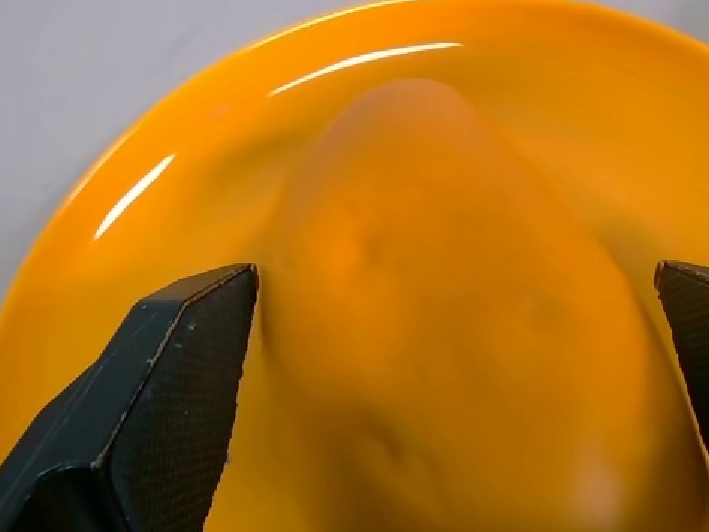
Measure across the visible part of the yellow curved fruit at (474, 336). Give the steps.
Real size ≈ 5.8 cm
Edge pixels: (264, 346), (650, 329)
Size in the image = √((650 - 264)² + (346 - 329)²) = 386 px
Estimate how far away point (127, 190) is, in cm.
14.0
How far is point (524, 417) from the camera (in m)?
0.070
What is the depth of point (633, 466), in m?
0.070
